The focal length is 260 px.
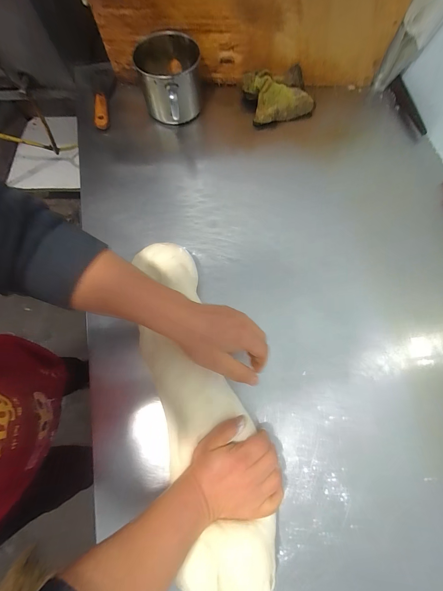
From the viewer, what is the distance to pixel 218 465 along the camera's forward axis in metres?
0.33

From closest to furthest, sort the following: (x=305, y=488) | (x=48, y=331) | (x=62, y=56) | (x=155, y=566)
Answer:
(x=155, y=566) → (x=305, y=488) → (x=62, y=56) → (x=48, y=331)

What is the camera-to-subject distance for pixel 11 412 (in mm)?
377

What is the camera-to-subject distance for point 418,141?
1.948 feet

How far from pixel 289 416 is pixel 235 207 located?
0.40 meters

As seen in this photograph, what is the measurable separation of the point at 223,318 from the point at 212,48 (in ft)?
2.10

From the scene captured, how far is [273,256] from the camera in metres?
0.48

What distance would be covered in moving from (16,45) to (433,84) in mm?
1099

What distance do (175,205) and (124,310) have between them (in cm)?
31.7

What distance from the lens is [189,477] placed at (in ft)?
1.11

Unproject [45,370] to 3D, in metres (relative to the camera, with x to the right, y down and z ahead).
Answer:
(-0.450, 0.192, 0.657)

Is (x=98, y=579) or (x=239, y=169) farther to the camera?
(x=239, y=169)

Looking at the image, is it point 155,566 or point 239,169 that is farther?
point 239,169

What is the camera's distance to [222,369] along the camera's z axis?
0.31 m

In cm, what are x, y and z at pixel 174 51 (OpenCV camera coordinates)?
(-10.1, -52.3, 55.0)

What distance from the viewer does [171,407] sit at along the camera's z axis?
35.9 cm

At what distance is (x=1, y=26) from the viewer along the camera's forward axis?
0.70 metres

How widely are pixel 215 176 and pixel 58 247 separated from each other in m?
0.41

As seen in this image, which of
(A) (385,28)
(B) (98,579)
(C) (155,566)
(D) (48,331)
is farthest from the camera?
(D) (48,331)

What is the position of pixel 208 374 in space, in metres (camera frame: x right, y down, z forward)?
(-0.018, 0.112, 0.363)

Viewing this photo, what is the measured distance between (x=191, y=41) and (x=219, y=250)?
1.488ft

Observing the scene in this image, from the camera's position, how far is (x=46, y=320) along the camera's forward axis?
130.8cm

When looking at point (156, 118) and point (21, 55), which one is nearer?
point (156, 118)
